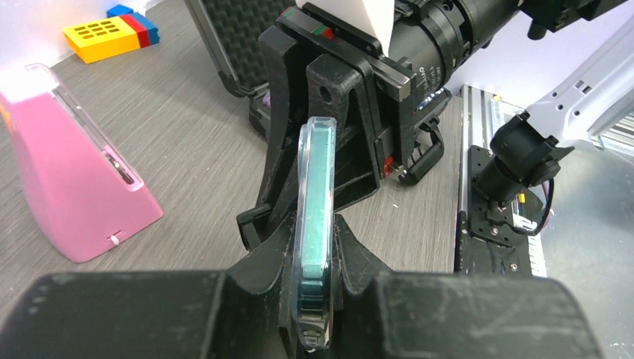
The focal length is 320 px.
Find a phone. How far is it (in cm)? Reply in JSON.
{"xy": [314, 179], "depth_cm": 10.6}
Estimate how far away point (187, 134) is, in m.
0.50
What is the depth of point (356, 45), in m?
0.14
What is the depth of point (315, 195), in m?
0.10
